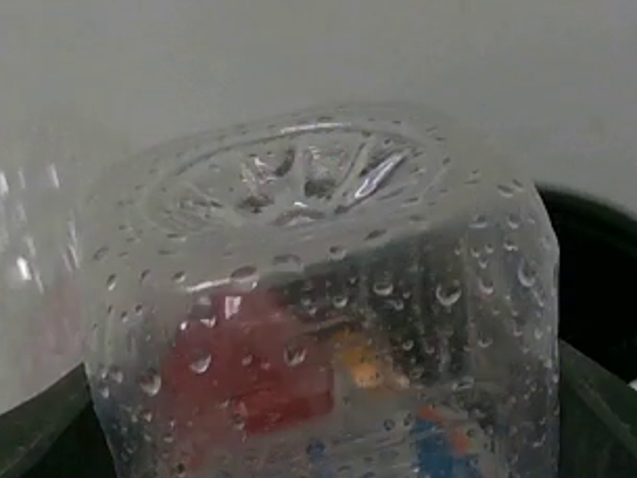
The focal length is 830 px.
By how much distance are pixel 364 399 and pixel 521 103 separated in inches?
10.04

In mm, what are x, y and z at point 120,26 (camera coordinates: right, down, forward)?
(-88, -95, 369)

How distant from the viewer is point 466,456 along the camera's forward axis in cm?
11.4

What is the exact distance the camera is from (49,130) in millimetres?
437

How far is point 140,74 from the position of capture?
38.8 cm

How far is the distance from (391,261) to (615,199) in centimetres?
28.5

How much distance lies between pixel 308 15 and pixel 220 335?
0.835 ft

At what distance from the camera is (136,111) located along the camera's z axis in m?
0.408

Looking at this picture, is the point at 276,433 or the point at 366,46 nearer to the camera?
the point at 276,433

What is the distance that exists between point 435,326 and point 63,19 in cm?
31.5

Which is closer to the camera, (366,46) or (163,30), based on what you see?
(366,46)

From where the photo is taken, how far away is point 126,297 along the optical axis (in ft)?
0.347

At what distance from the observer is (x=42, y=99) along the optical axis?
0.421m

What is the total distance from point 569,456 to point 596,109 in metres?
0.245

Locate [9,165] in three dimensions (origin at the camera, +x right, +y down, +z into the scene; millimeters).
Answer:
(-173, -41, 467)

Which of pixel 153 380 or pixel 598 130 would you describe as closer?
pixel 153 380

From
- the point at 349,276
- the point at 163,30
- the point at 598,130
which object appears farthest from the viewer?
the point at 163,30

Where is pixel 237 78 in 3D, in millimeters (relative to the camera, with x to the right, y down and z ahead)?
(-36, -72, 372)

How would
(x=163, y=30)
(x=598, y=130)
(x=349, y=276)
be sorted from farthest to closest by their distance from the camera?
1. (x=163, y=30)
2. (x=598, y=130)
3. (x=349, y=276)

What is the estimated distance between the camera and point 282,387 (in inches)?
4.18

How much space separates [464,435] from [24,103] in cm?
36.9

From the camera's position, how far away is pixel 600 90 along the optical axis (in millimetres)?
323

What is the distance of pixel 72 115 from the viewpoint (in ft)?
1.388
